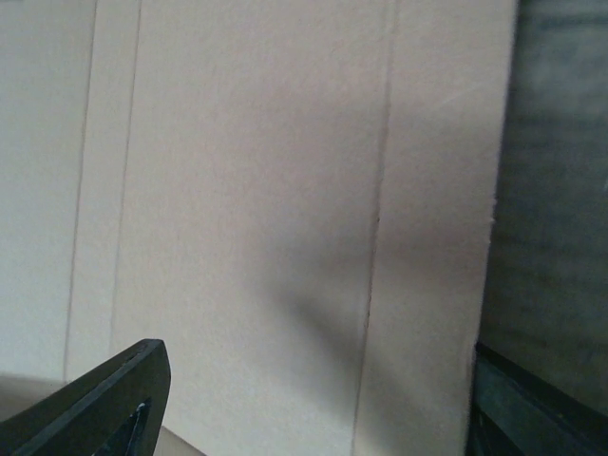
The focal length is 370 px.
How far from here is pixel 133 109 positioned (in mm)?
176

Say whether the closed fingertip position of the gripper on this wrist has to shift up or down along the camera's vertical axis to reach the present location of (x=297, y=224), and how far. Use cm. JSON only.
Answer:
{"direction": "up", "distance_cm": 3.6}

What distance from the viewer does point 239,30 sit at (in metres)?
0.140

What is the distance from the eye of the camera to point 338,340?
114 millimetres

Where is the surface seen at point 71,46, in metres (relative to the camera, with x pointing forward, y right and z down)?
(0.208, -0.131, -0.103)

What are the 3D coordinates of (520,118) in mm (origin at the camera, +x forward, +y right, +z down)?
(92, 55, -28)

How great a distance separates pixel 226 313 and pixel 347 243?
0.058m

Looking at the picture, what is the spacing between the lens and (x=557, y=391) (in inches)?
2.59

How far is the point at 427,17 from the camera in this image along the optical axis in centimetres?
10.2

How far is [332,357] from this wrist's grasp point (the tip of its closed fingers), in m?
0.022

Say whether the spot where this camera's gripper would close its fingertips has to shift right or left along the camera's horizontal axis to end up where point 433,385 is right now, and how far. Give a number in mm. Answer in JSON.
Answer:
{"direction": "right", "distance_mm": 33}

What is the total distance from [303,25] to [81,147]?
14.4 centimetres

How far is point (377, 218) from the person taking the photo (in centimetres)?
10.8

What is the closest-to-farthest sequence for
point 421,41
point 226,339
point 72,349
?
point 421,41, point 226,339, point 72,349

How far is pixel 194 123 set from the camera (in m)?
0.153

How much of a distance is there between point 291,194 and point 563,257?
7.8cm

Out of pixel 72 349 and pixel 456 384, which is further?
pixel 72 349

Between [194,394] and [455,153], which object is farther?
[194,394]

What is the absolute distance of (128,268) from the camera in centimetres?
17.5

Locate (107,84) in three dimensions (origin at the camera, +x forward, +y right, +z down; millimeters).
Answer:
(188, -99, -74)

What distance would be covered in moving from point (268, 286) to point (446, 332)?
6.1 centimetres

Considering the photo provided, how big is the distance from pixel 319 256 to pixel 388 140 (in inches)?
1.62

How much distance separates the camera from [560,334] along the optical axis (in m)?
0.087

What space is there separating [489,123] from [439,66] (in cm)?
2.1

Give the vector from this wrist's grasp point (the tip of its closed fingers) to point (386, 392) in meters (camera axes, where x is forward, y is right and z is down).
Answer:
(0.009, 0.022, 0.012)

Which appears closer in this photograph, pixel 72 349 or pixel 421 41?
pixel 421 41

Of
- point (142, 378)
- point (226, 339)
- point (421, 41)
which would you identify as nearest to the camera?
point (142, 378)
